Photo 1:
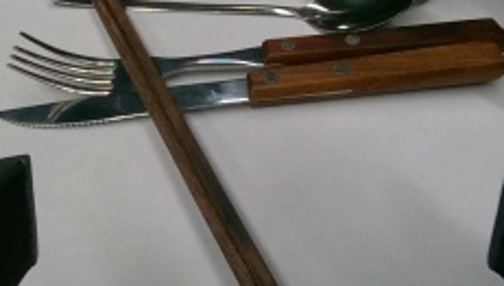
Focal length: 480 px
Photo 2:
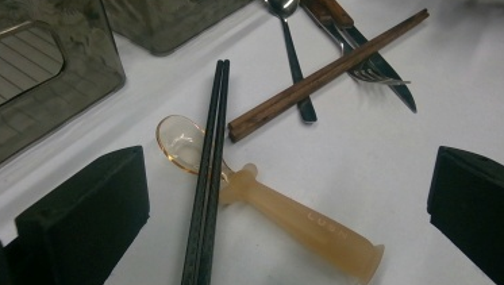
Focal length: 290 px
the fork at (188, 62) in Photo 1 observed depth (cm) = 20.1
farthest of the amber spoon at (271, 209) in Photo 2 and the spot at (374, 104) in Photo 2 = spot at (374, 104) in Photo 2
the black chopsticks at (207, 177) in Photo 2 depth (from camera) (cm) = 15.3
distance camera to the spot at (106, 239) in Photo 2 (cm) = 7.0
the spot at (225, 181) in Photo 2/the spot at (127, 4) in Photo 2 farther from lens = spot at (127, 4) in Photo 2
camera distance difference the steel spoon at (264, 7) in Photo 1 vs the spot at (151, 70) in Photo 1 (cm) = 3.1
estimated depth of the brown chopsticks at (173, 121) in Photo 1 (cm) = 17.8
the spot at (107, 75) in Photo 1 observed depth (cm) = 20.1
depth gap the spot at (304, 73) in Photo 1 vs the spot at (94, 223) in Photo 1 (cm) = 2.8
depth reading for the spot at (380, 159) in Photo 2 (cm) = 18.0
